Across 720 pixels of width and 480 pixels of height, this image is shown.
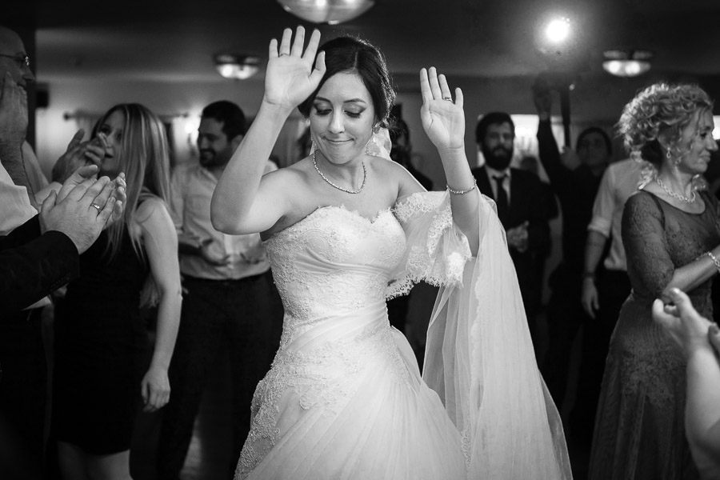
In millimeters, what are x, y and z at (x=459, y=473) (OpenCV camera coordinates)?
(250, 585, 2025)

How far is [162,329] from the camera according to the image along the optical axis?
101 inches

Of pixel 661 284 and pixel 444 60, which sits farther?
pixel 444 60

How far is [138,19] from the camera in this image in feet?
14.8

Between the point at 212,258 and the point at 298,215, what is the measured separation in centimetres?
148

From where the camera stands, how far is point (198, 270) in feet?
11.3

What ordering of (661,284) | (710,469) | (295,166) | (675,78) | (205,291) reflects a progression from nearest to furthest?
(710,469) < (295,166) < (661,284) < (205,291) < (675,78)

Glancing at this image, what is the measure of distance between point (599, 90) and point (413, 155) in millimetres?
991

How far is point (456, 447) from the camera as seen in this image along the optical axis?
208cm

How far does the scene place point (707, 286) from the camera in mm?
2705

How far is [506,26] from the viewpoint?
13.5 feet

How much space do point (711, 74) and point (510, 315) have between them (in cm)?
246

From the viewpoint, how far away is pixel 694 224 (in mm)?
2674

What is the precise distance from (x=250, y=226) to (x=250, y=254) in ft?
5.55

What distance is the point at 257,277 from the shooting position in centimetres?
353

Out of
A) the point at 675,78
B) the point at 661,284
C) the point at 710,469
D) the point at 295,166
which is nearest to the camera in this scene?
the point at 710,469

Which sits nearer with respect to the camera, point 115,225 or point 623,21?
point 115,225

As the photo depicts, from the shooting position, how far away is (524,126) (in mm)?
4094

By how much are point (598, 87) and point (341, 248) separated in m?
2.50

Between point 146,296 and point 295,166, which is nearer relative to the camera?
point 295,166

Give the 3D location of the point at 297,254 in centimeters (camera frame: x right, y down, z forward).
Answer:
(-16, 4, 203)

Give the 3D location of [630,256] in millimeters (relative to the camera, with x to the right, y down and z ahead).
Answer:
(892, 54, 2660)

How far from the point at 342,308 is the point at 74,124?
309cm
